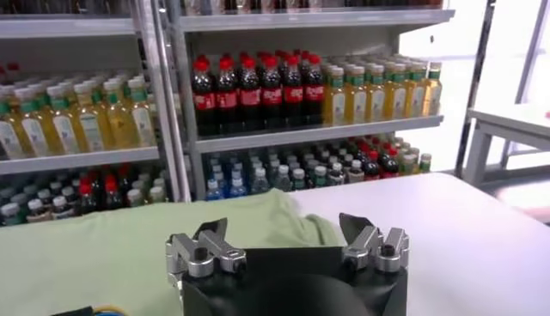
Along the camera's viewing axis, the spot at pixel x=326, y=214 is 36.5 cm out.
The range from the camera to the spot at pixel x=135, y=100 is 84.0 cm.
The camera's distance to the spot at pixel x=343, y=37 is greater than its distance to the spot at pixel x=158, y=215 by 86.3 cm.
When the spot at pixel x=114, y=68 and the spot at pixel x=508, y=136 are compared by camera distance, the farther is the spot at pixel x=114, y=68.
The distance between the lens and the spot at pixel x=290, y=196 is 41.0 cm.
